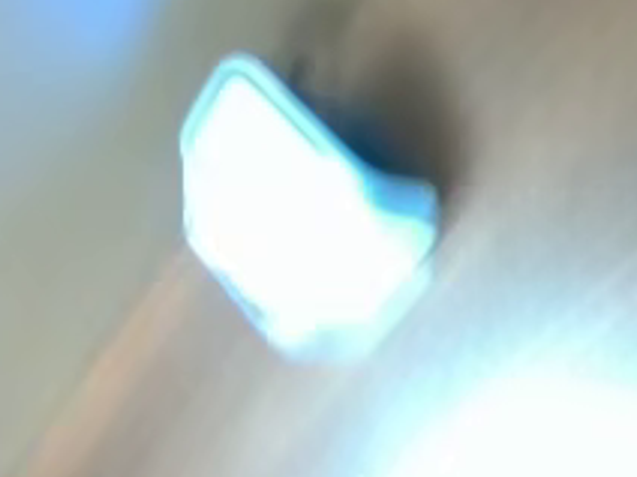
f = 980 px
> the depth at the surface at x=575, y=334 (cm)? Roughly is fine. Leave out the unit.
47
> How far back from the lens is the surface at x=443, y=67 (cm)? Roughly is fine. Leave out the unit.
53
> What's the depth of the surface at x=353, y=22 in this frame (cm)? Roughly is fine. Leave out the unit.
58
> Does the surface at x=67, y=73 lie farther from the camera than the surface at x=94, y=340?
Nope
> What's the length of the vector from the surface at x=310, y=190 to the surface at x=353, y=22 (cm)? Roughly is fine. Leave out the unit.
13
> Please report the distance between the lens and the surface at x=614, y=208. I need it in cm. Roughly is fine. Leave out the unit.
45
